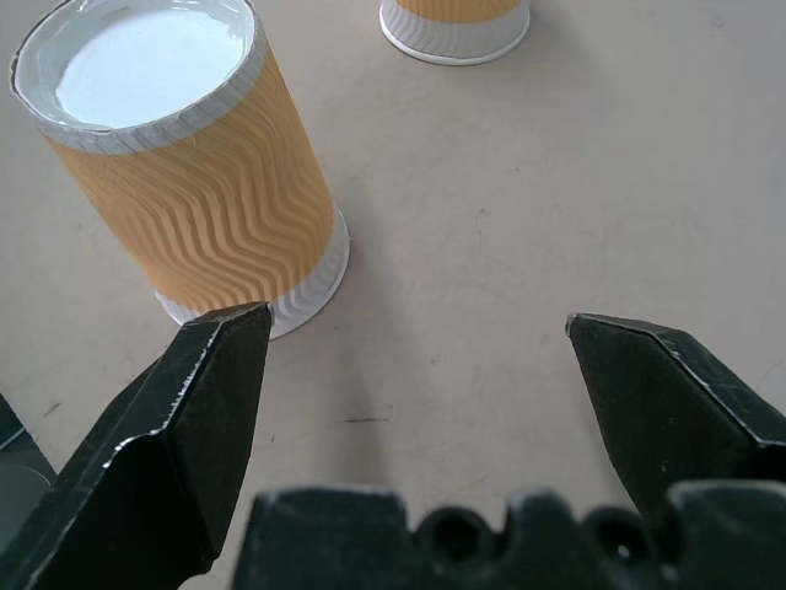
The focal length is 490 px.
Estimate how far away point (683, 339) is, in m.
0.076
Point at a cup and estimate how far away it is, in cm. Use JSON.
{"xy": [160, 98], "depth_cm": 10.3}
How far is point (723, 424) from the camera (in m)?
0.062
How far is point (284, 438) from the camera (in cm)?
14.5
